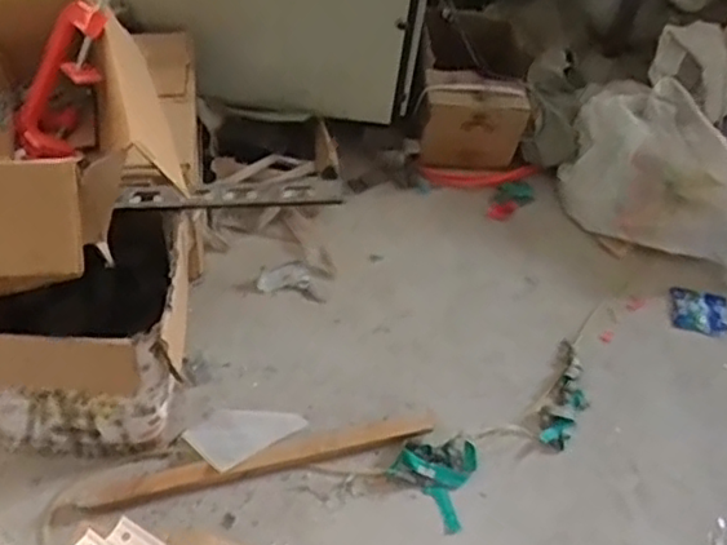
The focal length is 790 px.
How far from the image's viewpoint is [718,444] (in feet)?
5.280

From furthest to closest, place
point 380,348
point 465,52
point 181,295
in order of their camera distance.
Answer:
point 465,52 > point 380,348 > point 181,295

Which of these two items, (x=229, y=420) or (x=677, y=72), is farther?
(x=677, y=72)

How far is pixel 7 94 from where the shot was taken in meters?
1.296

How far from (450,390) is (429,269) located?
320 millimetres

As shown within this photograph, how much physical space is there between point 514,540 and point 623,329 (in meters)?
0.584

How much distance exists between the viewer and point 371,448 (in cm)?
155.1

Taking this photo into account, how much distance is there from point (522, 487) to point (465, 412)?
7.70 inches

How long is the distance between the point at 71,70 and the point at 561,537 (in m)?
1.167

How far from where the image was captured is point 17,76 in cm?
128.8

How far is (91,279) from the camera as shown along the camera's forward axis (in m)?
1.402

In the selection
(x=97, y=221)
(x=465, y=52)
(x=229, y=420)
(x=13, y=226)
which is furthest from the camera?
(x=465, y=52)

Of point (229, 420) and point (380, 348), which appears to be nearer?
point (229, 420)

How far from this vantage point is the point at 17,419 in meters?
1.371

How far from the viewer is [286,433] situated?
5.130 feet

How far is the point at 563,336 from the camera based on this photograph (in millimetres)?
1782

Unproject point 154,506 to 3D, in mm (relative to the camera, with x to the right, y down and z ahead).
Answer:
(-387, 434, 1447)

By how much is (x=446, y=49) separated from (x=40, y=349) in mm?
1343

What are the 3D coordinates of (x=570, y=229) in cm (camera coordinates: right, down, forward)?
(49.8, -10.5, 194.0)

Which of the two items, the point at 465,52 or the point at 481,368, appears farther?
the point at 465,52

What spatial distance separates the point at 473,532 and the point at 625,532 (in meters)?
0.286

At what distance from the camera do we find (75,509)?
1432 mm

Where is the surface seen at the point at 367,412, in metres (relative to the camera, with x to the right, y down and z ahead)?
(0.008, 0.291, 1.643)
